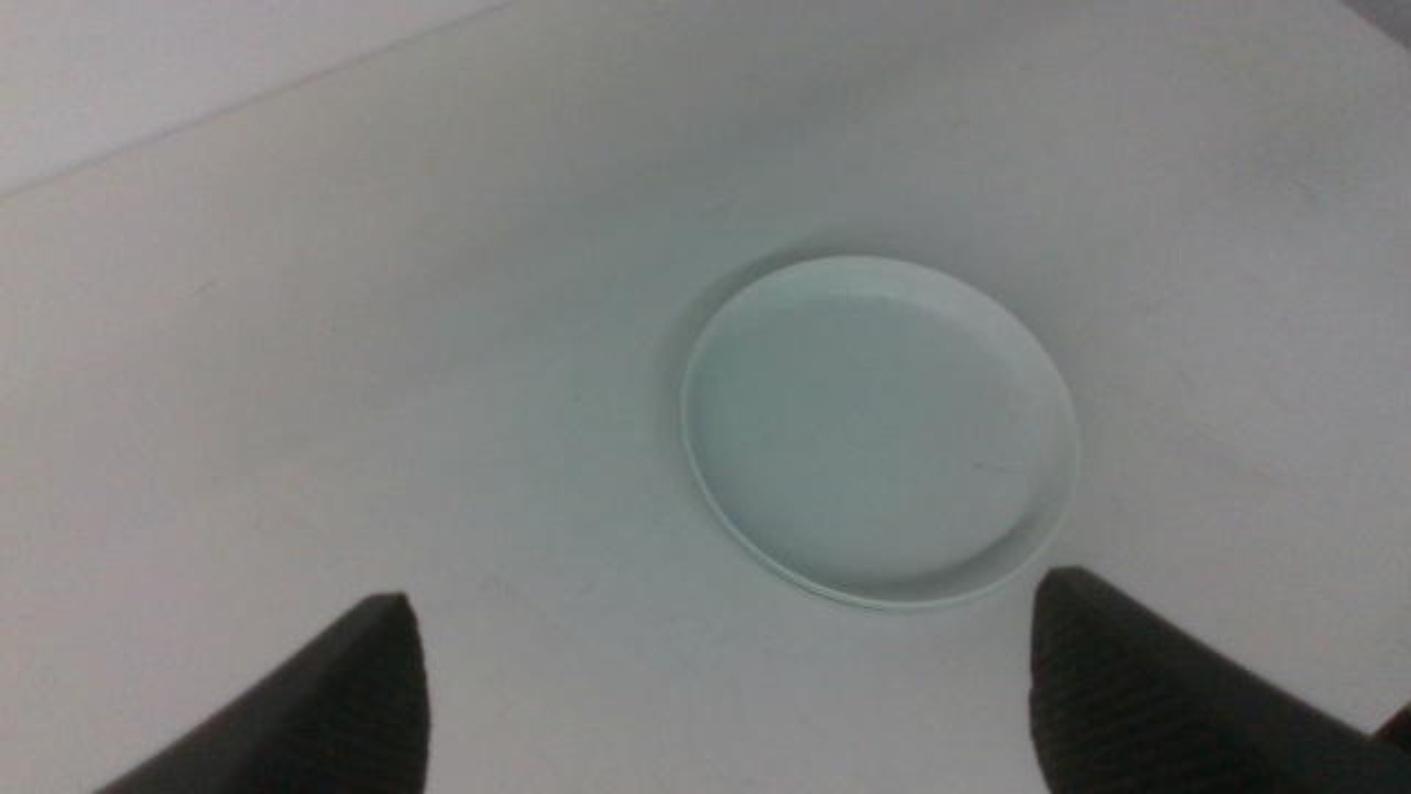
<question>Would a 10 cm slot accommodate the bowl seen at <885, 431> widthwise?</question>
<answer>No</answer>
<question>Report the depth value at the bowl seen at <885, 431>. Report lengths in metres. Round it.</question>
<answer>0.49 m from the camera.</answer>
